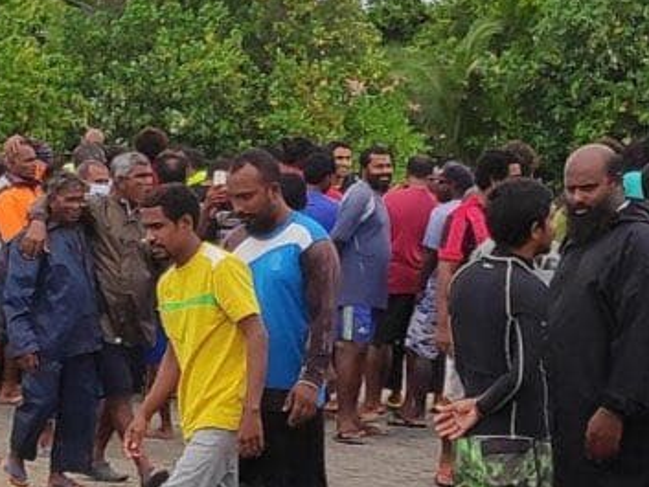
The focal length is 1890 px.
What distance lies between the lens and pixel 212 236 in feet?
37.8

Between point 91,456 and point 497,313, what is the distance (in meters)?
4.25

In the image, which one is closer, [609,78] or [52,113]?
[609,78]

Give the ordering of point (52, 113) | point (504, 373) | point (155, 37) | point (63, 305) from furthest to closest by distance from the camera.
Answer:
point (52, 113)
point (155, 37)
point (63, 305)
point (504, 373)

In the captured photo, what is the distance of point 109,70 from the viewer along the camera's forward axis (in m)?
31.0

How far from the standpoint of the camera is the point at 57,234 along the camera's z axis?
10.3 metres

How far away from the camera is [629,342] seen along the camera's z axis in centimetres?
650

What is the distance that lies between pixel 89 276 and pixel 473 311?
13.7 ft

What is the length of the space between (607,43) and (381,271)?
746 inches

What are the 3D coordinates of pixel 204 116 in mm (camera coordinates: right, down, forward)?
(-1876, -1994, 29590)

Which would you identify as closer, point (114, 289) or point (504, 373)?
point (504, 373)

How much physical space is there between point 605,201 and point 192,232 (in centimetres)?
161

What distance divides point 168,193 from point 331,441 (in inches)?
212

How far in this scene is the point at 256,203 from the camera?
7466 mm

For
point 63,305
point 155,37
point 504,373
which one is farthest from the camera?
point 155,37

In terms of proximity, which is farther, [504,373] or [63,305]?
[63,305]

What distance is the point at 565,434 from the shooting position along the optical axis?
22.0 feet

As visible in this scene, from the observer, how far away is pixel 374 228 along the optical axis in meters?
12.5

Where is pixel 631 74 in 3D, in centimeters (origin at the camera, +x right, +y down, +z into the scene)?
(489, -270, 3051)

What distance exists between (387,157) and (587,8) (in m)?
18.6

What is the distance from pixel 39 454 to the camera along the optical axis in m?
11.5

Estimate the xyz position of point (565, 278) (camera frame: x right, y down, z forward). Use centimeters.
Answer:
(85, 12, 672)

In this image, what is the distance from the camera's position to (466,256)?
36.5 ft
